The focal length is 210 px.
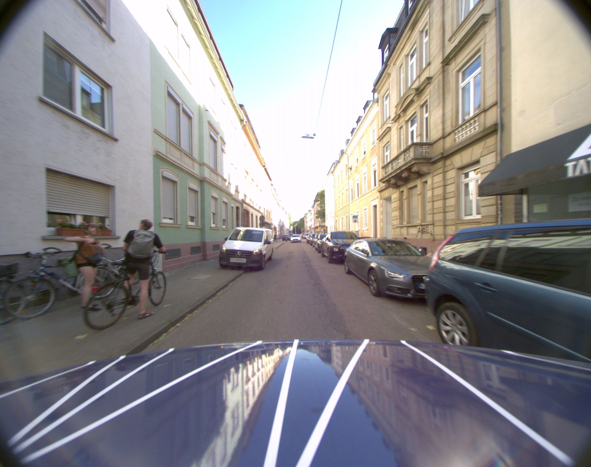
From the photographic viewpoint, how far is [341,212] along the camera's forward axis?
30.4 m

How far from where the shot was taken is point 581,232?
580cm

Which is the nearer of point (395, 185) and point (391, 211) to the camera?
point (395, 185)

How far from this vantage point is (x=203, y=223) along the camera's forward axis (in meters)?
11.0

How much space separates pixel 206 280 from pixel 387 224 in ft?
43.4

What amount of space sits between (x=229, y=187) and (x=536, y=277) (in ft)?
50.9

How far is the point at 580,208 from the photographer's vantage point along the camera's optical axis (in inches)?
187

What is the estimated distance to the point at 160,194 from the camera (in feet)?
26.1

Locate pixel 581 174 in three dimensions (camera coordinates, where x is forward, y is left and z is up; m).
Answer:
(3.78, -5.18, 1.12)

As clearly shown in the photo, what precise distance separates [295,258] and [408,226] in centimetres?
688

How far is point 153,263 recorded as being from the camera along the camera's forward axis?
11.6 feet

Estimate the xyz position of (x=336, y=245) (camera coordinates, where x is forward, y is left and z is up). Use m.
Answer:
(10.17, -1.97, -0.49)

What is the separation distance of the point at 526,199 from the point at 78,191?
11749 mm

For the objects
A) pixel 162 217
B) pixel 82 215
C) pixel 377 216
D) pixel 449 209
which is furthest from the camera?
pixel 377 216

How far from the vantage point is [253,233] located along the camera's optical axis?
10049mm

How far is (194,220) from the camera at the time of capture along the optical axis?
34.8ft

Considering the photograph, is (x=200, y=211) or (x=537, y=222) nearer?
(x=537, y=222)

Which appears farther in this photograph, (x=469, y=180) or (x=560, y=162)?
(x=469, y=180)

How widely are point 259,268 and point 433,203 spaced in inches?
329

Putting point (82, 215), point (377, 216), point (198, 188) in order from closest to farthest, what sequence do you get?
1. point (82, 215)
2. point (198, 188)
3. point (377, 216)

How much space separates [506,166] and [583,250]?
5814mm

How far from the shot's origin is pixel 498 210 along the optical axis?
659cm

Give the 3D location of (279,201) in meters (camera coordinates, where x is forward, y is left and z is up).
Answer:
(60.45, 4.95, 9.83)
